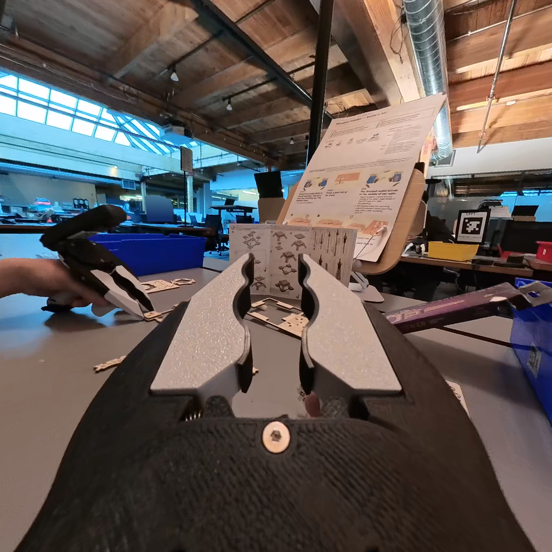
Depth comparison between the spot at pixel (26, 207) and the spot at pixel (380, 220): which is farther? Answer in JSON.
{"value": "spot at pixel (26, 207)"}
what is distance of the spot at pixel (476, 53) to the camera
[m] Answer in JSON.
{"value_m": 3.04}
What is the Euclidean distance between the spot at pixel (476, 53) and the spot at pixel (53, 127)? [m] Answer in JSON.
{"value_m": 7.57}
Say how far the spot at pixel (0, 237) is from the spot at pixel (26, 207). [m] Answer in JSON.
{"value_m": 5.19}
